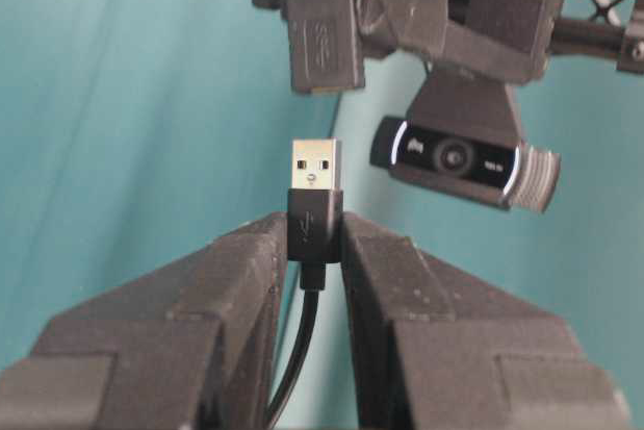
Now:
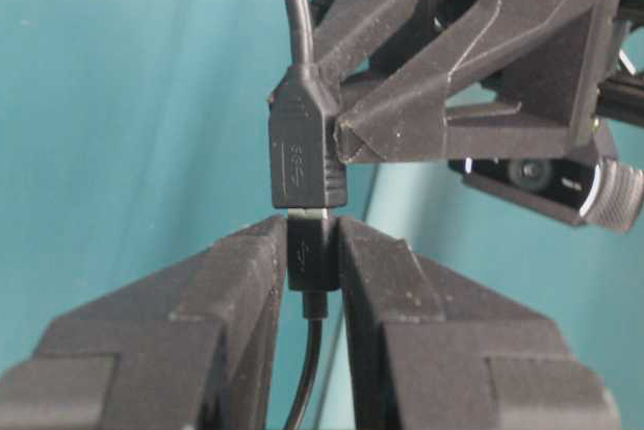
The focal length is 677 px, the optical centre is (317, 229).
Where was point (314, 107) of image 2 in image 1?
moved
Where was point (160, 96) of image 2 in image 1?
[114, 128]
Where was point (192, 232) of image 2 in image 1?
[141, 264]
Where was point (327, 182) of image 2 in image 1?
moved
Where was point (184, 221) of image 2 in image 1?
[133, 252]
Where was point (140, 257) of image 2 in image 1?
[89, 286]
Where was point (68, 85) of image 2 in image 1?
[25, 112]
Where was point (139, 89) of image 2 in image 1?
[94, 120]
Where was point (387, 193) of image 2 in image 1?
hidden
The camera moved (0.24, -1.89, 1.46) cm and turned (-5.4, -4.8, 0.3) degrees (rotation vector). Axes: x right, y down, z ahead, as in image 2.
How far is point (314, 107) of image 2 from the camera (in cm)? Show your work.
Match in image 1: it moved, so can't triangulate
Estimated depth ≈ 13.4 cm
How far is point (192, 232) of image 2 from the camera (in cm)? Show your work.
Match in image 1: (141, 264)
Lens distortion: small
With the camera's turn undone = (141, 264) rotated by (5.4, 4.8, -0.3) degrees = (201, 201)
Parallax in y = 201 - 232 = -31 px
Pixels from centre = 201 - 229 = -28 px
Depth = (focal length · move down - pixels from centre · move ahead) / parallax = (677 · (-1.89) - (-28) · 1.46) / (-31) = (-1279.53 - (-40.88)) / (-31) = -1238.65 / (-31) = 40.0 cm
